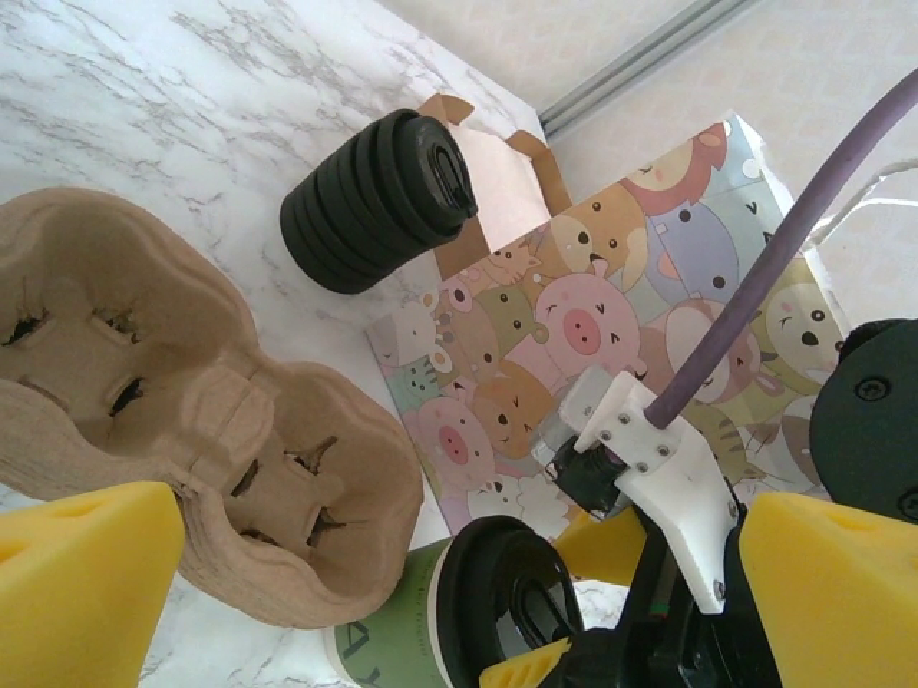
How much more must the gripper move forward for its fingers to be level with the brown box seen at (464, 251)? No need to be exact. 16in or so.
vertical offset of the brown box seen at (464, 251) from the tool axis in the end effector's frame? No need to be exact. It's 4in down in the gripper's frame.
